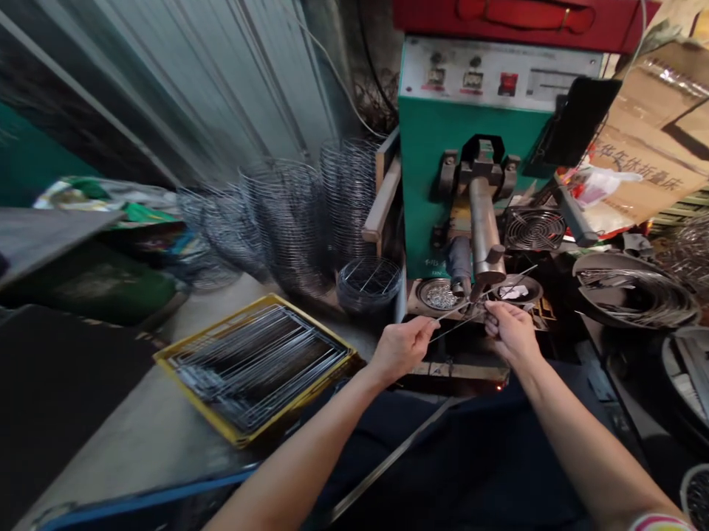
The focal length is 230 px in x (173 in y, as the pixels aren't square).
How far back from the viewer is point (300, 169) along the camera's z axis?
2.743 feet

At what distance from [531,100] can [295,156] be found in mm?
1158

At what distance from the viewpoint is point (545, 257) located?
2.473 ft

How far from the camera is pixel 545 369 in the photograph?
25.0 cm

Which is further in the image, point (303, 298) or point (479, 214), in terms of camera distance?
point (303, 298)

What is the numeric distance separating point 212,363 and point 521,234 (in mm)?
1165

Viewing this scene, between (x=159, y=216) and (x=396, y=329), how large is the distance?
1594 millimetres

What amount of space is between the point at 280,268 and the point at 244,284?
1.334ft

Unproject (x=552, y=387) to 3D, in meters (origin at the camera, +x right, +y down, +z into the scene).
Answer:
(0.250, 0.216, 0.238)

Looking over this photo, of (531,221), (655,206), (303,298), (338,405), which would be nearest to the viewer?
(338,405)

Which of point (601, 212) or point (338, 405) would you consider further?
point (601, 212)

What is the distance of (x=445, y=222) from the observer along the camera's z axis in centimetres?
62.5

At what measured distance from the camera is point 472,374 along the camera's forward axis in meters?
0.73

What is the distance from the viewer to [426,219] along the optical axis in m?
0.65

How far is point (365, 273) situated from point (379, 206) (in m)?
0.45

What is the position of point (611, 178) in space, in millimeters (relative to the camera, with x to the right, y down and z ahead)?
(605, -288, 389)

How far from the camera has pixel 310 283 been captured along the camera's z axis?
3.795 feet

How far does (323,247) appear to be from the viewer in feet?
3.46

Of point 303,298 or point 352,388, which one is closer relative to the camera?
point 352,388

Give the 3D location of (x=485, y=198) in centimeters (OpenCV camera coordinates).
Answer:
(22.1, -15.9, 35.7)

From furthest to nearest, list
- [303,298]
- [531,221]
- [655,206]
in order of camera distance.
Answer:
[303,298] → [655,206] → [531,221]

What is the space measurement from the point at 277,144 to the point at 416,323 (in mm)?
1346

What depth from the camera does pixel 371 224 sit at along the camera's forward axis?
1.383ft
